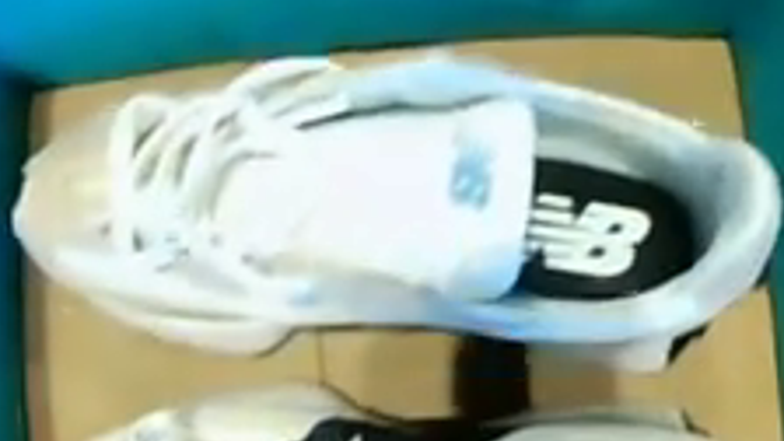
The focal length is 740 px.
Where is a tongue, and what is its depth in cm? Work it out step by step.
Pixel: (407, 197)
Opposite edges: (218, 201), (530, 201)
Apparent span = 530 - 218 = 312 px
True span ≈ 9.0 cm
Depth = focal length × true span / apparent span = 740 × 9.0 / 312 = 21.3 cm
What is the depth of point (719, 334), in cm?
32.7
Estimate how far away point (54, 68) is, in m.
0.296
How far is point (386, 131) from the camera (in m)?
0.212
